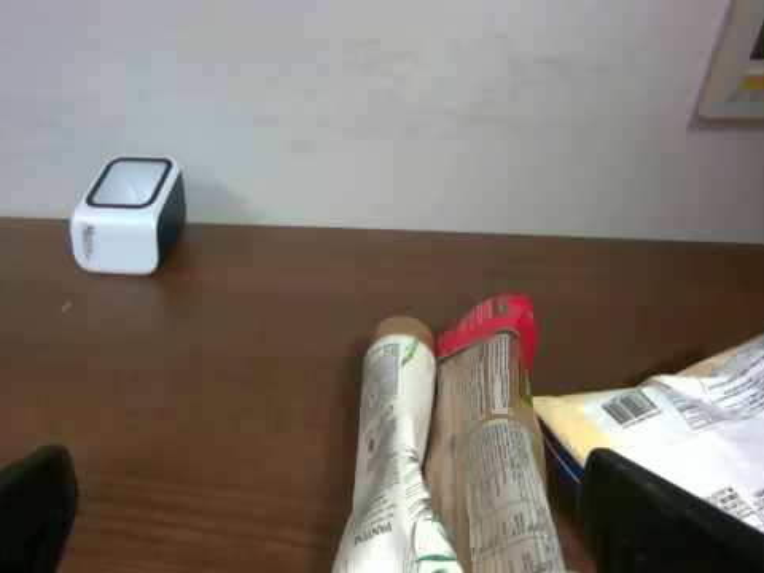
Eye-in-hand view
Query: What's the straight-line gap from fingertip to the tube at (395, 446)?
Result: Around 0.165 meters.
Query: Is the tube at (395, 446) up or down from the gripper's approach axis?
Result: Down.
